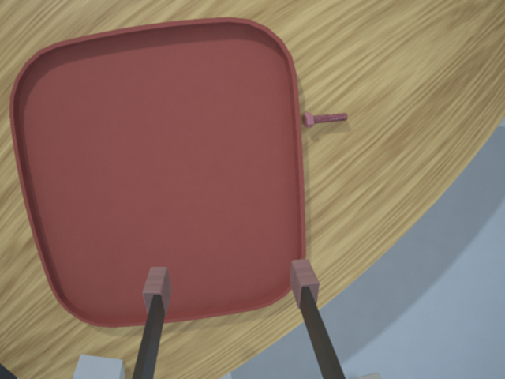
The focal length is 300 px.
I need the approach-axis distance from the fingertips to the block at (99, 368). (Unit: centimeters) 3 cm or so.
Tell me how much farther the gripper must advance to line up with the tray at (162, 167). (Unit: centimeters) Roughly 7 cm ahead of the tips.
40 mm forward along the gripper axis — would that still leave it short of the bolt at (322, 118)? yes
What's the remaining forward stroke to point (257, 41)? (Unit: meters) 0.09 m from the fingertips.
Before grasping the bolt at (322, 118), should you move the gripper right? yes
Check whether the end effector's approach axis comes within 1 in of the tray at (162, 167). no
